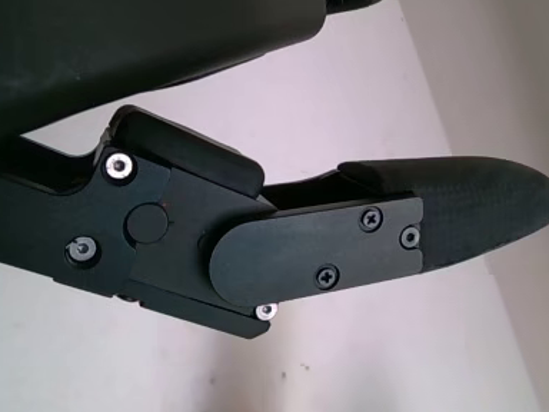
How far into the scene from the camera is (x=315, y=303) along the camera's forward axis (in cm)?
33.1

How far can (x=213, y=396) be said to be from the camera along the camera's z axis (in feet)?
0.827

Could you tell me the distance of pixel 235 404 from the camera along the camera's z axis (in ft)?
0.864

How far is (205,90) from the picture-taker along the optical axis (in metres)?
0.280

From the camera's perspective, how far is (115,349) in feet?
0.698

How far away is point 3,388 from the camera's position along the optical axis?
0.581 ft

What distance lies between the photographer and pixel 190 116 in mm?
267

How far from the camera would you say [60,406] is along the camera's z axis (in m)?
0.192

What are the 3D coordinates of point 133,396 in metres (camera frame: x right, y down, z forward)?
(-0.053, 0.071, 0.217)

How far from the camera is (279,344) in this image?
0.296 metres
